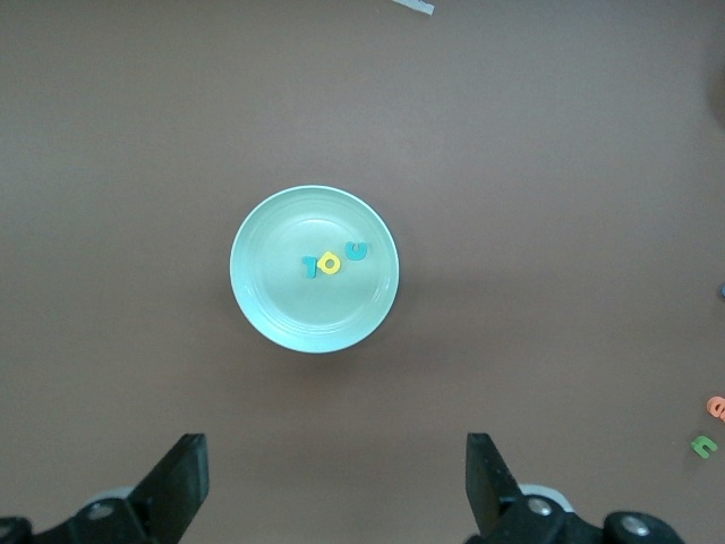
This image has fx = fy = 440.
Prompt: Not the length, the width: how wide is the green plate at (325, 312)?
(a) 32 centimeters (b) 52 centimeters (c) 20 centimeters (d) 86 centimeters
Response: (c) 20 centimeters

